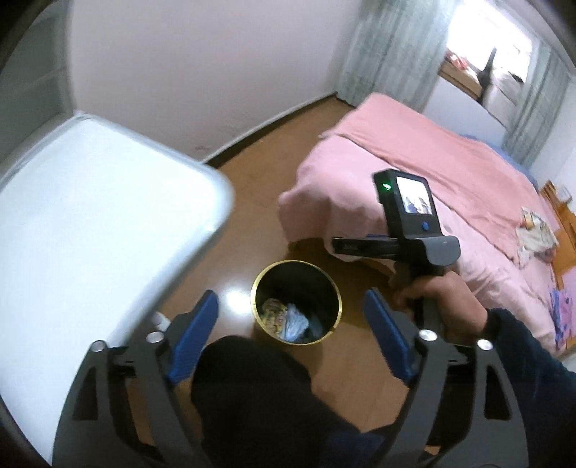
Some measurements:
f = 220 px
Operator: Pixel (216, 65) is less than 20 inches from camera, true?
Robot: No.
Operator: Measure pixel (162, 87) to pixel (331, 346), straight line.
Robot: 42.8 inches
Operator: Do you think pixel (418, 142) or pixel (294, 149) is closer to the camera?
Robot: Pixel (418, 142) is the nearer one.
Operator: what depth is pixel (322, 315) at
Robot: About 25.8 inches.
Operator: Range to pixel (331, 346)?
Robot: Pixel (331, 346) sits about 27.9 inches away.
Operator: How far away from the viewer does pixel (293, 237) sit?
Robot: 27.1 inches from the camera.
Operator: Report the depth value at pixel (162, 87).
Robot: Maybe 21.3 inches.
Operator: How far apart, point to point, are pixel (418, 142) and pixel (216, 65)?
Robot: approx 44.4 inches
